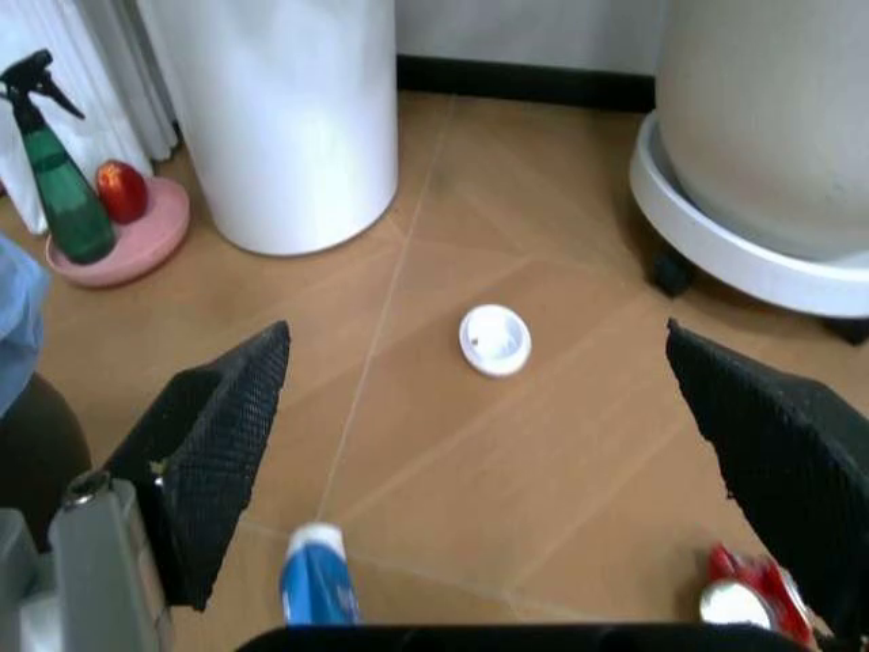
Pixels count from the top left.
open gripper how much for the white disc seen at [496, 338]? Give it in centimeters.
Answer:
Around 9.4 centimeters across.
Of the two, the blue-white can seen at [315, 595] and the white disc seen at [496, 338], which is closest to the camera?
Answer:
The blue-white can, I think.
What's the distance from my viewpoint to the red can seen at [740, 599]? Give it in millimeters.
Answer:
354 millimeters or so.
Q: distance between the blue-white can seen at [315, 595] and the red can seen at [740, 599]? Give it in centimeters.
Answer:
Approximately 35.2 centimeters.
